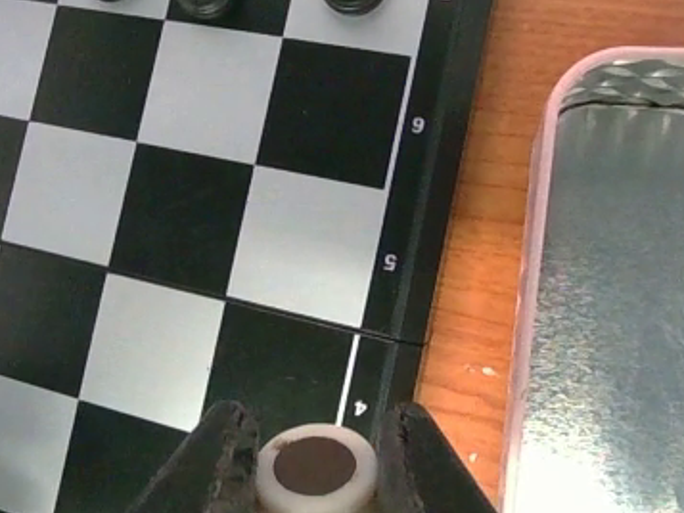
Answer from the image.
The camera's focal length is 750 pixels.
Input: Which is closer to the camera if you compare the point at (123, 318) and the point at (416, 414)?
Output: The point at (416, 414)
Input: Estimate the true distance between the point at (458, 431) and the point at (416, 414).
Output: 99mm
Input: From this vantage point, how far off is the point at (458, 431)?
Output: 183mm
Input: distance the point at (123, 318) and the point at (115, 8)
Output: 79mm
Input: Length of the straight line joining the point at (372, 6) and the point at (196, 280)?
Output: 77mm
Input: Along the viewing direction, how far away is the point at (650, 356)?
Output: 172mm
